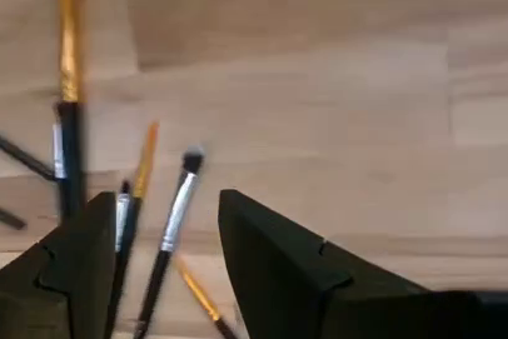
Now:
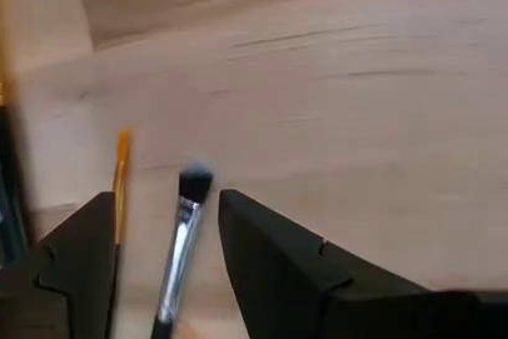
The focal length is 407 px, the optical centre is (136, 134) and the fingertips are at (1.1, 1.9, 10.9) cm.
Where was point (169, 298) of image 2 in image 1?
[169, 236]
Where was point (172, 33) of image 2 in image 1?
[189, 66]
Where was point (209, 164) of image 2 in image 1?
[202, 149]
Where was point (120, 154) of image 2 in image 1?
[148, 140]
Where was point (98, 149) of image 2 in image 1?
[134, 136]
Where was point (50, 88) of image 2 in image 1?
[107, 93]
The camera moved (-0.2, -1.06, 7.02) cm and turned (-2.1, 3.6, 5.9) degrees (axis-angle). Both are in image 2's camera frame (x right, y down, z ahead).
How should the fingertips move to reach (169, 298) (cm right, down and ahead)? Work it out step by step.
Same point in image 1: (169, 236)
Lens distortion: small
Corrected for the turn = (169, 236) rotated by (2.1, -3.6, -5.9) degrees = (153, 217)
Disparity in y = 217 − 298 = -81 px
Pixels from centre = 217 − 134 = 83 px
Depth = (focal length × move down − pixels from centre × move ahead) ÷ disparity = (407 × (-1.06) − 83 × 7.02) ÷ (-81) = (-431.42 − 582.66) ÷ (-81) = -1014.08 ÷ (-81) = 12.5 cm
Right of the camera = (x − centre x) × depth ÷ focal length = (169 − 136) × 12.5 ÷ 407 = 1.0 cm
Down from the camera = (y − centre y) × depth ÷ focal length = (298 − 134) × 12.5 ÷ 407 = 5.0 cm
Offset = (right, down, depth) − fingertips = (1.0, 5.0, 12.5) − (1.1, 1.9, 10.9) = (-0.1, 3.1, 1.6) cm
Between the fingers? no
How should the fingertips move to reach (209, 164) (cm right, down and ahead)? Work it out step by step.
Same point in image 1: (202, 149)
Lens distortion: small
Corrected for the turn = (202, 149) rotated by (2.1, -3.6, -5.9) degrees = (176, 129)
Disparity in y = 129 − 164 = -35 px
Pixels from centre = 129 − 134 = -5 px
Depth = (focal length × move down − pixels from centre × move ahead) ÷ disparity = (407 × (-1.06) − (-5) × 7.02) ÷ (-35) = (-431.42 − (-35.1)) ÷ (-35) = -396.32 ÷ (-35) = 11.3 cm
Right of the camera = (x − centre x) × depth ÷ focal length = (209 − 136) × 11.3 ÷ 407 = 2.0 cm
Down from the camera = (y − centre y) × depth ÷ focal length = (164 − 134) × 11.3 ÷ 407 = 0.8 cm
Offset = (right, down, depth) − fingertips = (2.0, 0.8, 11.3) − (1.1, 1.9, 10.9) = (0.9, -1.1, 0.4) cm
Between the fingers? maybe
